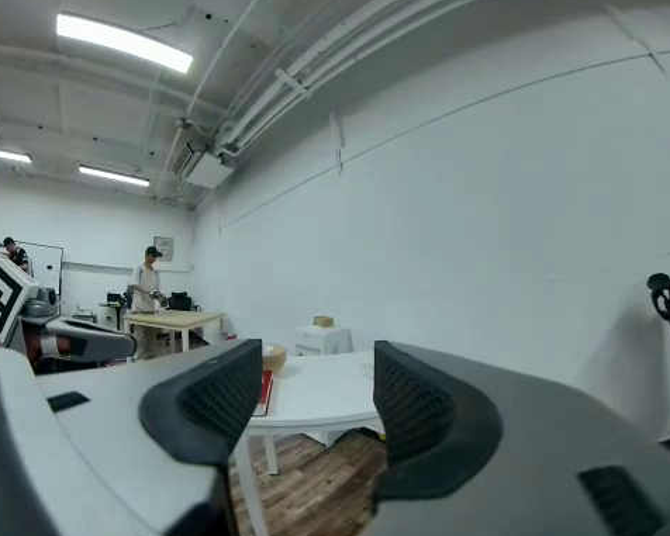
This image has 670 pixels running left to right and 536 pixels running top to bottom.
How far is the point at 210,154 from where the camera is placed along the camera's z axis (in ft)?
7.548

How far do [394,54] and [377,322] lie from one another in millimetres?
2299

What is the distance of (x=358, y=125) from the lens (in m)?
1.592

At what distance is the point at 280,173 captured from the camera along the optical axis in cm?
225.6

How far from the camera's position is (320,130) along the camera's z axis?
1874mm

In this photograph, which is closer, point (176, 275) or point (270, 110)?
point (270, 110)

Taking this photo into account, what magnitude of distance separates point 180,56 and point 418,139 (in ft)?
7.148

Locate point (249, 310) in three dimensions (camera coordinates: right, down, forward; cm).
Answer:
(-104.3, 54.3, 252.8)

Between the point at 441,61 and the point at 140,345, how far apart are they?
15.561 ft

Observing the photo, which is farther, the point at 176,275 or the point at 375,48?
the point at 176,275

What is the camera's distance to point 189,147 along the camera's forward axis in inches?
84.22

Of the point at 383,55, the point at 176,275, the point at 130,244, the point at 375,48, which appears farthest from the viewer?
the point at 176,275

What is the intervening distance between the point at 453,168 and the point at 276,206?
180.6 cm

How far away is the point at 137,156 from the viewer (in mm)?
2456

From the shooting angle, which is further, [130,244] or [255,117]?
[130,244]

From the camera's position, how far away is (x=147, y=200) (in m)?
3.528

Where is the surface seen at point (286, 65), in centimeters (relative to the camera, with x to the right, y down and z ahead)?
(-52.7, -228.7, 172.9)

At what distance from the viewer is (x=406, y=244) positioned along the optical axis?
1356 mm

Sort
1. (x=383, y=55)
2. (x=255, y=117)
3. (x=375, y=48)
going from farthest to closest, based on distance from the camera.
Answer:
(x=255, y=117) → (x=383, y=55) → (x=375, y=48)

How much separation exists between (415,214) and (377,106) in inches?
40.19

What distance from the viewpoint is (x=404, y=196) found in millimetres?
1356

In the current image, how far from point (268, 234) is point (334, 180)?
1.040 metres

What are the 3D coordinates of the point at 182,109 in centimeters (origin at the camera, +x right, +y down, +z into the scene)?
(-201.4, -204.0, 191.2)
